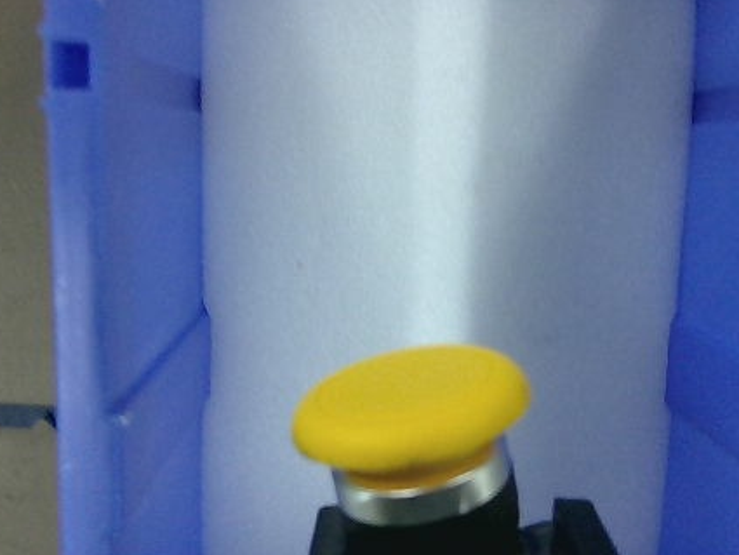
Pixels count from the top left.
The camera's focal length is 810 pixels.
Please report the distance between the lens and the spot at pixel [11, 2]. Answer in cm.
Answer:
The z-distance from the camera to the spot at pixel [11, 2] is 30.5 cm.
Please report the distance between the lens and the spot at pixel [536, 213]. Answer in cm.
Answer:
The z-distance from the camera to the spot at pixel [536, 213] is 29.0 cm.
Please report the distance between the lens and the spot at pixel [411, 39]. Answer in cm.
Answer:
The z-distance from the camera to the spot at pixel [411, 39] is 28.0 cm.
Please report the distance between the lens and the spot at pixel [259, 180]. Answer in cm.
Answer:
The z-distance from the camera to the spot at pixel [259, 180] is 28.4 cm.
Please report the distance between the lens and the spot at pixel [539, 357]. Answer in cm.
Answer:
The z-distance from the camera to the spot at pixel [539, 357] is 29.8 cm.
